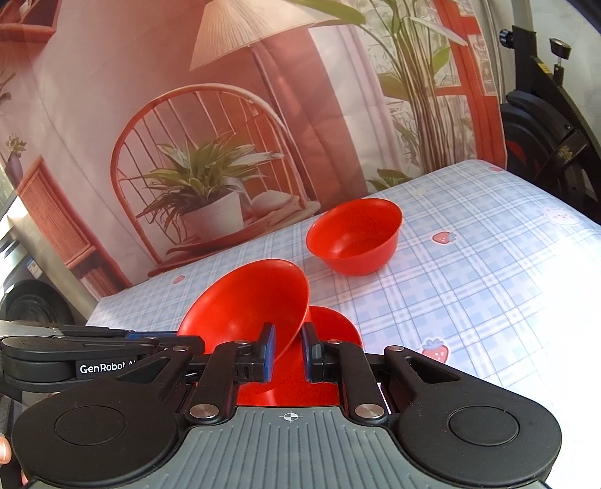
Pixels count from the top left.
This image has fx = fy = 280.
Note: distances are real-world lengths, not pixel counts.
Operator: How far is pixel column 449, row 336 located from pixel column 374, row 216?
Robot: 18.3 cm
Operator: Let me know the depth of pixel column 183, row 464.
Robot: 3.9 cm
Operator: Pixel column 346, row 43: how much farther than pixel column 449, row 336?
Robot: 17.9 cm
Operator: What's the range from the camera to pixel column 435, row 156?
Robot: 53.2 cm
Operator: What's the distance from my viewpoint to pixel column 374, row 216?
Robot: 34.6 cm
